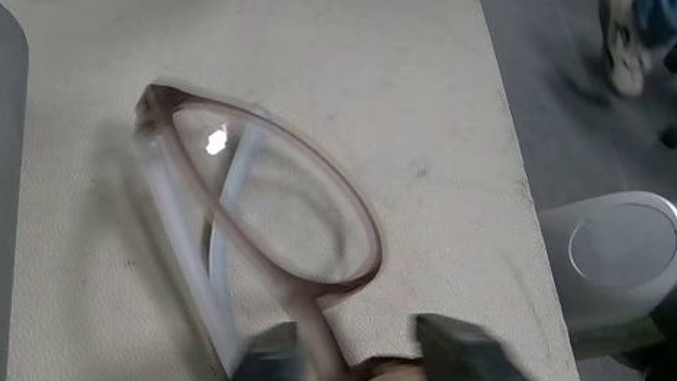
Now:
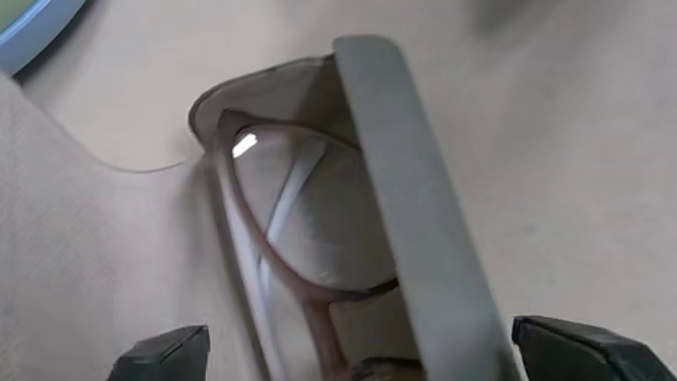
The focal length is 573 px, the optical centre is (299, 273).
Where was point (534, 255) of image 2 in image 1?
[115, 296]
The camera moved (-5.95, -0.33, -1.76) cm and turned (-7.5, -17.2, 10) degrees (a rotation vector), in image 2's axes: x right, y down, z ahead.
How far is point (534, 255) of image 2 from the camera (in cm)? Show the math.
In image 1: (115, 296)
Lens distortion: small
Without the rotation = (115, 296) rotated by (7.5, 17.2, -10) degrees = (292, 237)
Disparity in x = 292 - 534 = -242 px
Pixels from centre = 292 - 299 = -7 px
Depth = (focal length * move right - pixels from centre * move ahead) / disparity = (573 * (-5.95) - (-7) * (-1.76)) / (-242) = (-3409.35 - 12.32) / (-242) = -3421.67 / (-242) = 14.1 cm
